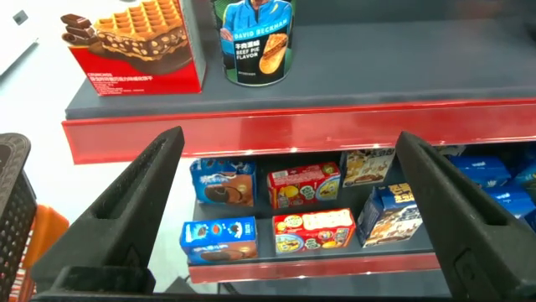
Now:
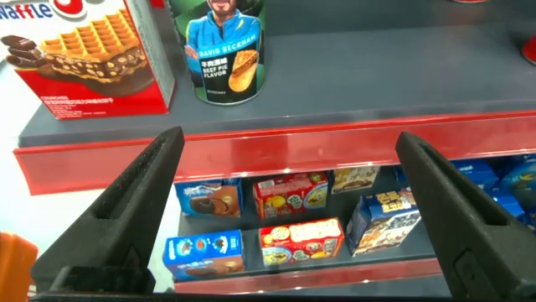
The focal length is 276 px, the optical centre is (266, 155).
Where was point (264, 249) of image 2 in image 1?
[277, 236]
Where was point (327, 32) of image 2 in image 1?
[348, 23]
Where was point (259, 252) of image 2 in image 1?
[272, 238]
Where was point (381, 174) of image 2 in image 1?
[392, 168]
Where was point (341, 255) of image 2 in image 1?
[351, 245]
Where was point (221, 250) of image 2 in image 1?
[236, 235]
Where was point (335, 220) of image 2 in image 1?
[347, 210]
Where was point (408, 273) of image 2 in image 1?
[417, 266]
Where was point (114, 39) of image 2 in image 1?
[160, 19]
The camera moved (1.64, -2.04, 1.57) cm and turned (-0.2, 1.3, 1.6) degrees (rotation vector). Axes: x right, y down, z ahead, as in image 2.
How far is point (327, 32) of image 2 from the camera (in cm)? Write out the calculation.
Match in image 1: (348, 23)
Lens distortion: small
Without the rotation = (348, 23) rotated by (0.2, -1.3, -1.6) degrees = (338, 21)
Parallax in x = 338 - 327 = 11 px
Pixels from centre = 338 - 266 = 72 px
Depth = (focal length * move right - pixels from centre * move ahead) / parallax = (276 * 1.64 - 72 * 1.57) / 11 = (452.64 - 113.04) / 11 = 339.6 / 11 = 30.9 cm
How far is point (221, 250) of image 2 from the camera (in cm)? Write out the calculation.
Match in image 1: (236, 235)
Lens distortion: small
Without the rotation = (236, 235) rotated by (0.2, -1.3, -1.6) degrees = (232, 235)
Parallax in y = 235 - 250 = -15 px
Pixels from centre = 235 - 155 = 80 px
Depth = (focal length * move down - pixels from centre * move ahead) / parallax = (276 * (-2.04) - 80 * 1.57) / (-15) = (-563.04 - 125.6) / (-15) = -688.64 / (-15) = 45.9 cm
